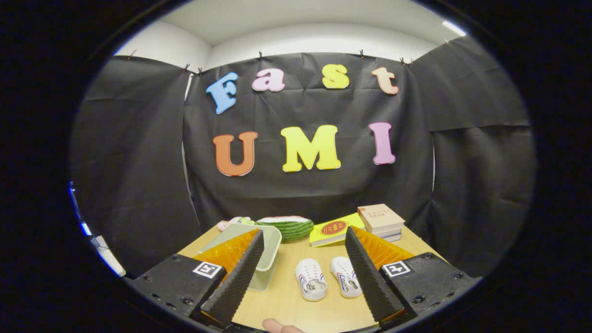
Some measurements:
ok so point (x=315, y=84) and point (x=280, y=278), which one is further away from the camera in this shot
point (x=315, y=84)
depth of point (x=202, y=229)
41.6 in
What's the distance to point (x=360, y=170) from the camera position?
36.4 in
Measure point (x=315, y=84) to point (x=256, y=77), straight line.
17.6 in
How far off is point (x=202, y=229) from point (x=277, y=168)?
35.6 in
Is point (x=353, y=57) out past 20 in from the camera?
yes
Give me the direct distance from point (x=360, y=170) to point (x=353, y=57).
40.5 in
I need to know: is point (x=277, y=168) over 29 in from the camera?
yes
